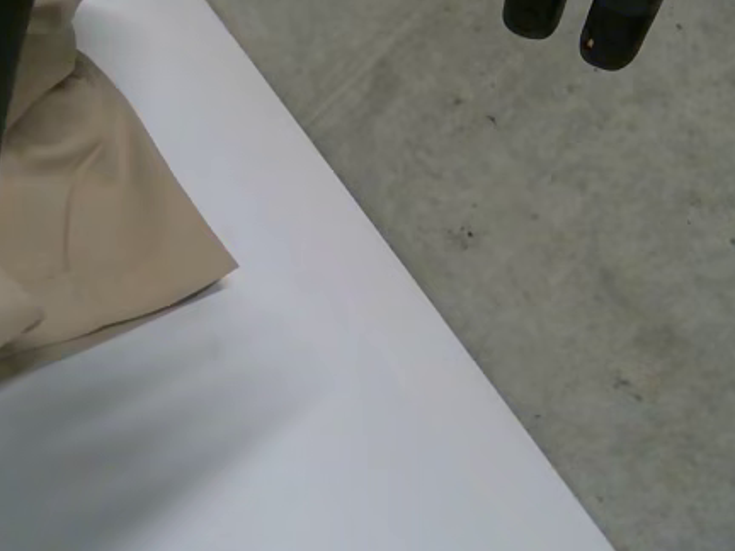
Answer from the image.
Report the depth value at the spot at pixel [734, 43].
575mm
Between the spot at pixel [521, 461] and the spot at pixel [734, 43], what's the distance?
423mm
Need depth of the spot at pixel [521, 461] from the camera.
667mm
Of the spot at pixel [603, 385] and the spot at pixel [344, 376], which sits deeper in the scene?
the spot at pixel [603, 385]
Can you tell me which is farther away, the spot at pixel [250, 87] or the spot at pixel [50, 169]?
the spot at pixel [250, 87]
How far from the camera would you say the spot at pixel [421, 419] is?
597mm
